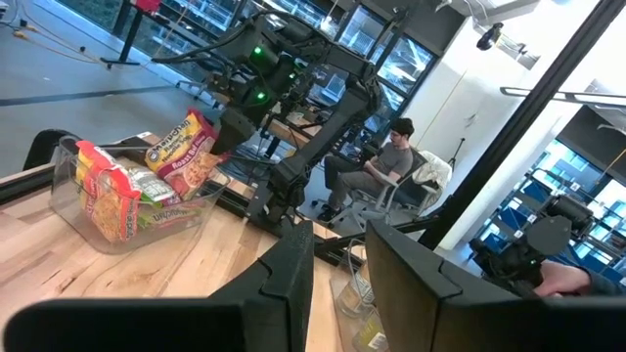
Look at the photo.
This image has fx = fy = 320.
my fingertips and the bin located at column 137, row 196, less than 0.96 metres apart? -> Yes
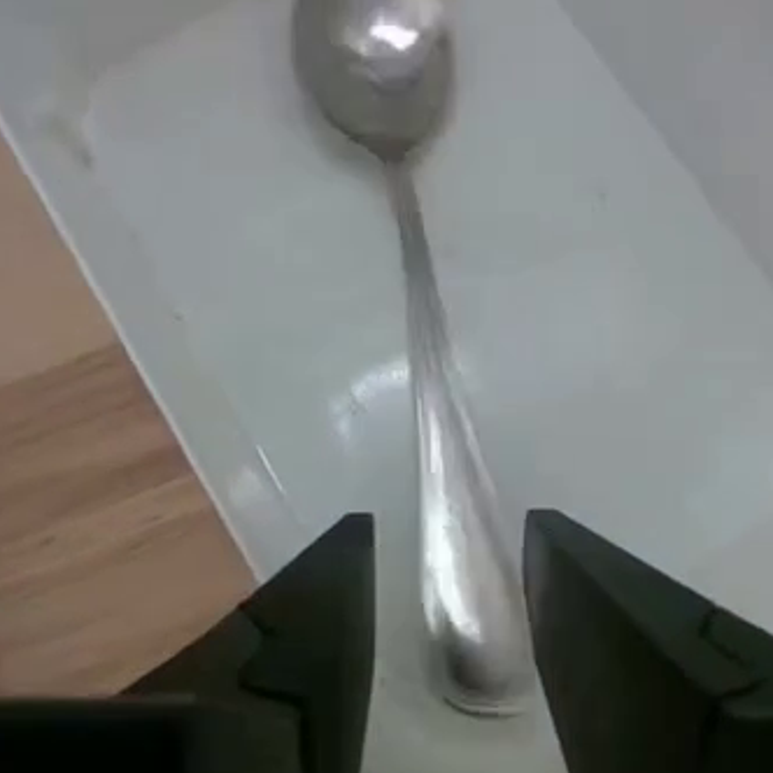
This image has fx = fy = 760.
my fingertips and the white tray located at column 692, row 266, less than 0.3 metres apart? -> Yes
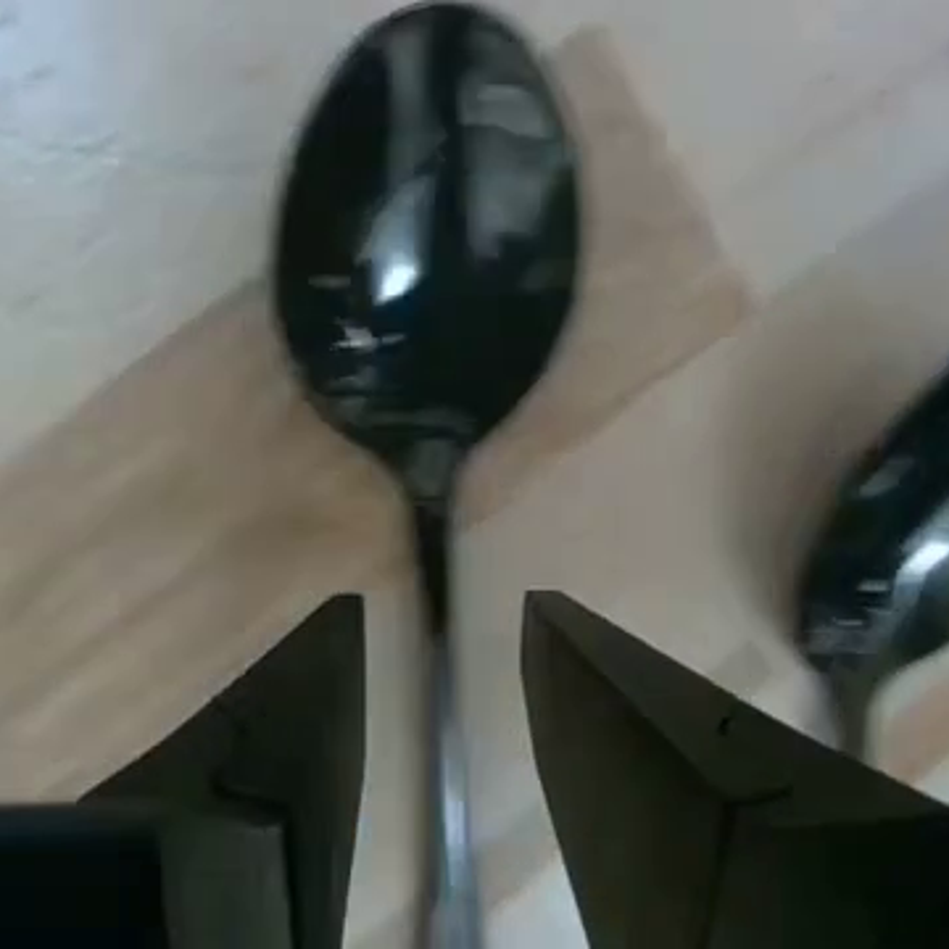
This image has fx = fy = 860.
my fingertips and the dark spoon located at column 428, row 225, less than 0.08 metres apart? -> Yes
